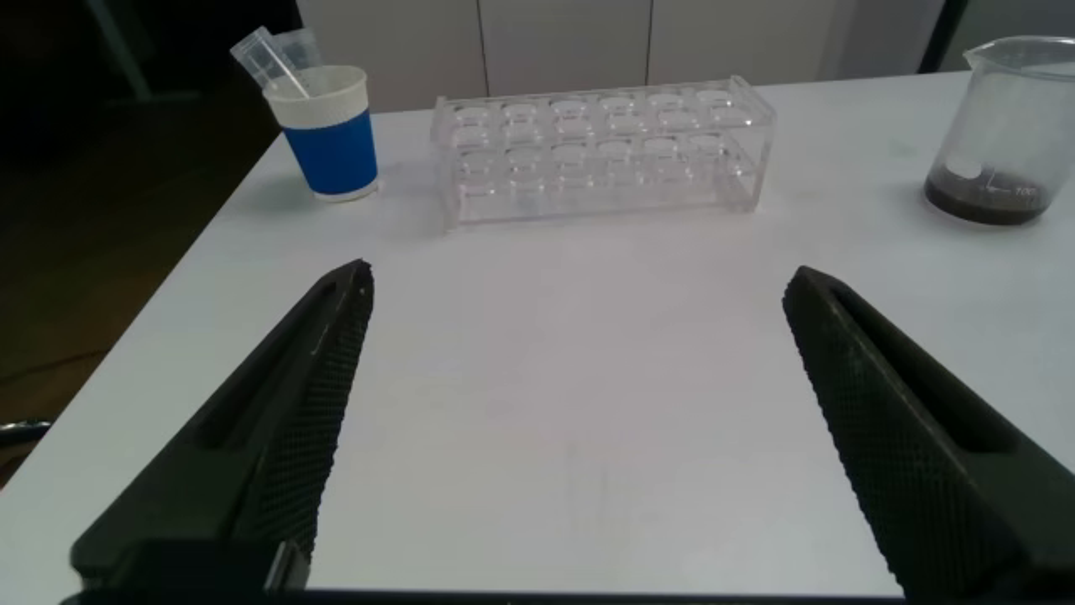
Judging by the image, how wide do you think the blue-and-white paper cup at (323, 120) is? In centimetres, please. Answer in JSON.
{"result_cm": 6}

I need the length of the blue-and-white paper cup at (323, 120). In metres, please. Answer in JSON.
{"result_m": 0.11}

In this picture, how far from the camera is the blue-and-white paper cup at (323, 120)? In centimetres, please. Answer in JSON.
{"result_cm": 40}

